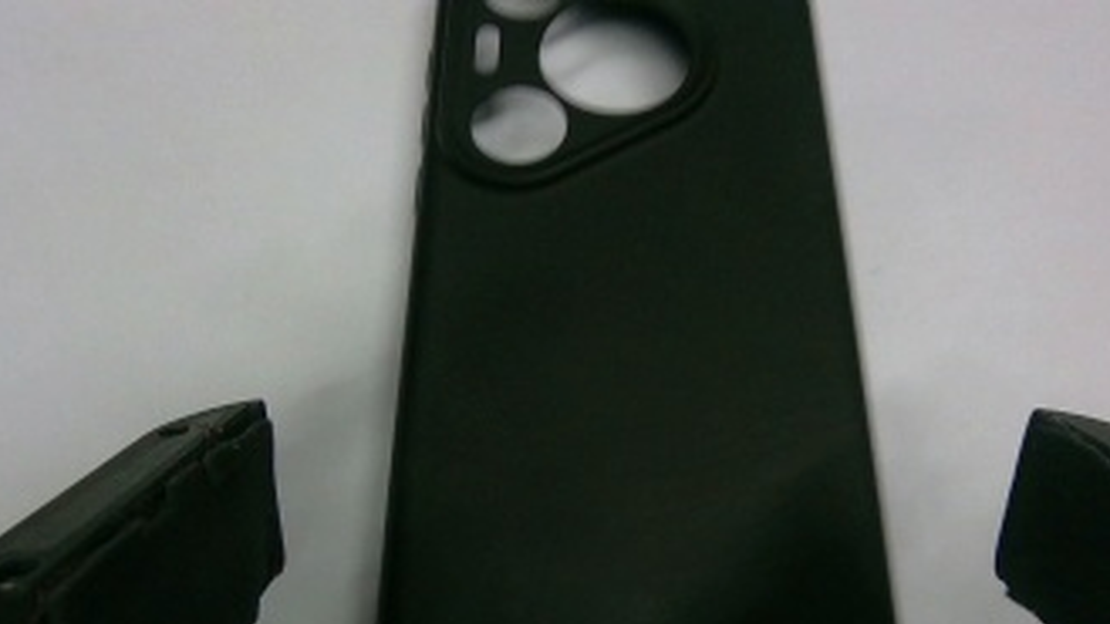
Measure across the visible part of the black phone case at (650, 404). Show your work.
Actual span ≈ 7.9 cm
Edge pixels: (399, 404), (862, 404)
Span in pixels = 862 - 399 = 463 px
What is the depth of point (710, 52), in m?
0.148
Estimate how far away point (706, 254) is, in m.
0.132
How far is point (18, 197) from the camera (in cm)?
14.4
